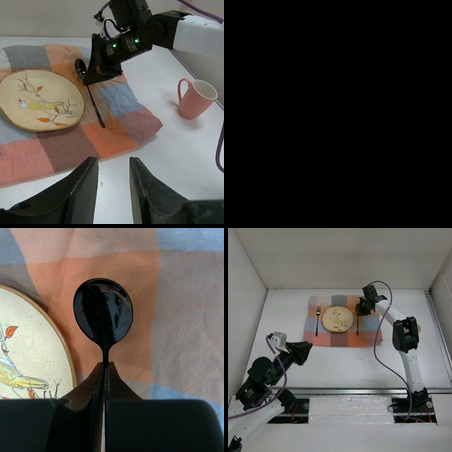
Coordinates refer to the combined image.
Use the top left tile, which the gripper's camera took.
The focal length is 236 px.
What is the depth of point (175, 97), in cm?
77.8
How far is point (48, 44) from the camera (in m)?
0.636
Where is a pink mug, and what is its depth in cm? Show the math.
Position in the image: (196, 99)
Endpoints: (197, 79), (197, 116)
Apparent span = 116 - 79 = 37 px
Real span ≈ 10.7 cm
Depth = focal length × real span / apparent span = 236 × 10.7 / 37 = 68.2 cm
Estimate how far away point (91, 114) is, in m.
0.582
